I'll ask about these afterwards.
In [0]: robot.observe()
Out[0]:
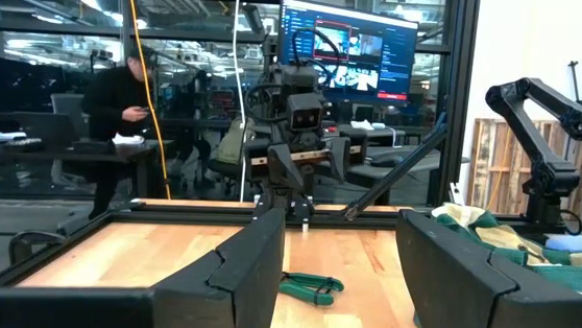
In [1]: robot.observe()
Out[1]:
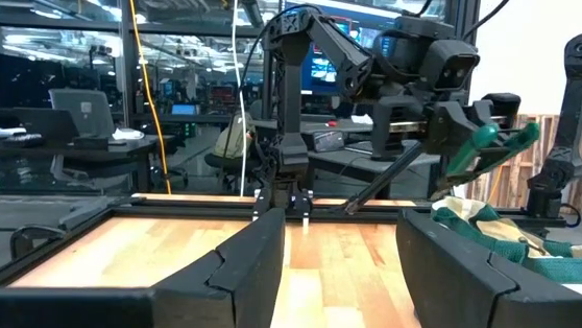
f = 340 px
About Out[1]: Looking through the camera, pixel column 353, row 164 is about 109 cm away.
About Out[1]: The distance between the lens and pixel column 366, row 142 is 134 cm.
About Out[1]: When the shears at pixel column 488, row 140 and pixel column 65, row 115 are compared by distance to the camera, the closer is the shears at pixel column 488, row 140.
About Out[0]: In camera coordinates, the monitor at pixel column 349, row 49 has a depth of 134 cm.
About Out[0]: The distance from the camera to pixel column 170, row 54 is 345 cm.
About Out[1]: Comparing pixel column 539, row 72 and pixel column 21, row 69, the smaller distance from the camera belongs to pixel column 539, row 72.
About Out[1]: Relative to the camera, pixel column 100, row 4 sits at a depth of 342 cm.
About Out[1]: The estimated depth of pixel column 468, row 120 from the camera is 36 cm.
